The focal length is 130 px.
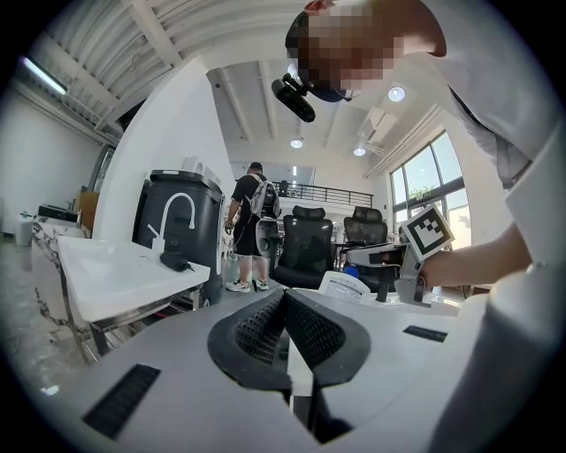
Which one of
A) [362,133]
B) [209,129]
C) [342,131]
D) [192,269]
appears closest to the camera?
[192,269]

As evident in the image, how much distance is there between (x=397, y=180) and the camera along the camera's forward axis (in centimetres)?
489.6

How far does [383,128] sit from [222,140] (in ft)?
19.725

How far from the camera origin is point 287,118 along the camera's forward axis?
17.362ft

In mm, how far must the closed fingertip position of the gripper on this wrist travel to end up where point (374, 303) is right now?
516

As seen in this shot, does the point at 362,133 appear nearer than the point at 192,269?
No

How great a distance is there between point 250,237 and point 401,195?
6701mm

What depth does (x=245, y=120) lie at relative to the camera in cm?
532.1

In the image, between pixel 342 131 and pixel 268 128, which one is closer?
pixel 342 131

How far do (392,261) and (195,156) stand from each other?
281.4cm

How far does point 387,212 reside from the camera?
5.187 m

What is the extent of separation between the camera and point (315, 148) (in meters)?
6.427

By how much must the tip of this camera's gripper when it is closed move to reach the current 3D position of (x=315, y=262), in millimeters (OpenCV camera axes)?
(307, 287, 1070)

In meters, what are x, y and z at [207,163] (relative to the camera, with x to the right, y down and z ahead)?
(-1.629, -1.379, 2.570)

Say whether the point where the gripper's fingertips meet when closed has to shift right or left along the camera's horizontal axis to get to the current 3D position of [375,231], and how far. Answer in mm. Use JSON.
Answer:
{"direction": "right", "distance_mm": 1041}

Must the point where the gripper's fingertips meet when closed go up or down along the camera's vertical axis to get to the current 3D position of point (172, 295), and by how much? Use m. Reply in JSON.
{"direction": "down", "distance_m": 0.177}

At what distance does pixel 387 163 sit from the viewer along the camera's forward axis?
190.44 inches

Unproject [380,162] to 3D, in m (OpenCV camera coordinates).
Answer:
(4.571, -2.902, 4.935)

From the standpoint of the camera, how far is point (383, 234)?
1272mm

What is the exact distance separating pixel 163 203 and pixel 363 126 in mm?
6512

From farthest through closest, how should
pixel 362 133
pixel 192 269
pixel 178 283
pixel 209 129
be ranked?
pixel 362 133
pixel 209 129
pixel 192 269
pixel 178 283

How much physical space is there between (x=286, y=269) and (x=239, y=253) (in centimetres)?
96.1

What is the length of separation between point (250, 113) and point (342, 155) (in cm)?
514.3

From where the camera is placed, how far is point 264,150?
21.316ft

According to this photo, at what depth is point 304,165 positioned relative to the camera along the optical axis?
6472mm

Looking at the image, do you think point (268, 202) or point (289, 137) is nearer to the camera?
point (268, 202)

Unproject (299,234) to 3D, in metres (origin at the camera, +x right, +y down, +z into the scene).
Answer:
(0.179, 0.093, 1.294)
